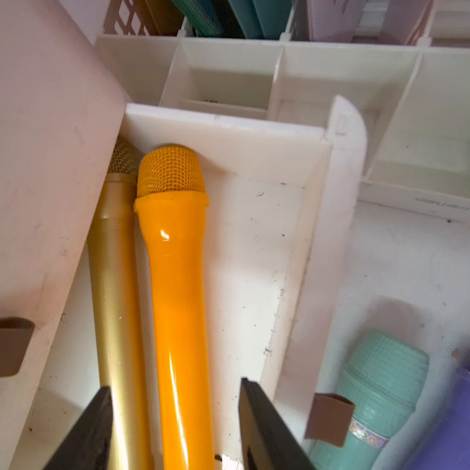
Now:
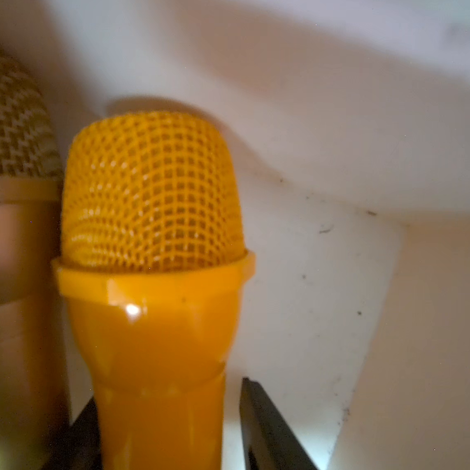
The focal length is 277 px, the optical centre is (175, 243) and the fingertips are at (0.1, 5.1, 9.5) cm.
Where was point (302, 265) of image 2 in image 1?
[250, 213]
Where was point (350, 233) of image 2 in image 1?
[273, 194]
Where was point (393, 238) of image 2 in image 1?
[296, 194]
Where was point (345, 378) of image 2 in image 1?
[279, 271]
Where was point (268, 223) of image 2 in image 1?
[230, 194]
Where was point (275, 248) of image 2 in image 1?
[235, 206]
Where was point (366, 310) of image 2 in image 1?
[286, 233]
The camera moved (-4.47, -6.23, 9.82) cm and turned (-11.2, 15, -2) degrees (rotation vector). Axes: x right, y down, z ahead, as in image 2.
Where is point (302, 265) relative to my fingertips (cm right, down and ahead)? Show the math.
In image 1: (250, 213)
Lens distortion: small
Corrected for the turn = (250, 213) rotated by (11.2, -15, 2) degrees = (179, 160)
Shift in x = 179 - 302 = -123 px
Pixels from centre = 179 - 175 = 4 px
Depth = (focal length * move right - pixels from centre * move ahead) / shift = (277 * (-4.47) - 4 * 9.82) / (-123) = (-1238.19 - 39.28) / (-123) = -1277.47 / (-123) = 10.4 cm
Right of the camera = (x - centre x) * depth / focal length = (302 - 175) * 10.4 / 277 = 4.8 cm
Down from the camera = (y - centre y) * depth / focal length = (265 - 243) * 10.4 / 277 = 0.8 cm
From the fingertips = (right, down, depth) - fingertips = (4.8, 0.8, 10.4) - (0.1, 5.1, 9.5) = (4.7, -4.3, 0.9) cm
Between the fingers? no
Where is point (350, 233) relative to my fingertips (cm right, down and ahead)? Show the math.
In image 1: (273, 194)
Lens distortion: small
Corrected for the turn = (273, 194) rotated by (11.2, -15, 2) degrees = (202, 142)
Shift in x = 202 - 350 = -148 px
Pixels from centre = 202 - 175 = 27 px
Depth = (focal length * move right - pixels from centre * move ahead) / shift = (277 * (-4.47) - 27 * 9.82) / (-148) = (-1238.19 - 265.14) / (-148) = -1503.33 / (-148) = 10.2 cm
Right of the camera = (x - centre x) * depth / focal length = (350 - 175) * 10.2 / 277 = 6.4 cm
Down from the camera = (y - centre y) * depth / focal length = (233 - 243) * 10.2 / 277 = -0.4 cm
From the fingertips = (right, down, depth) - fingertips = (6.4, -0.4, 10.2) - (0.1, 5.1, 9.5) = (6.3, -5.5, 0.7) cm
Between the fingers? no
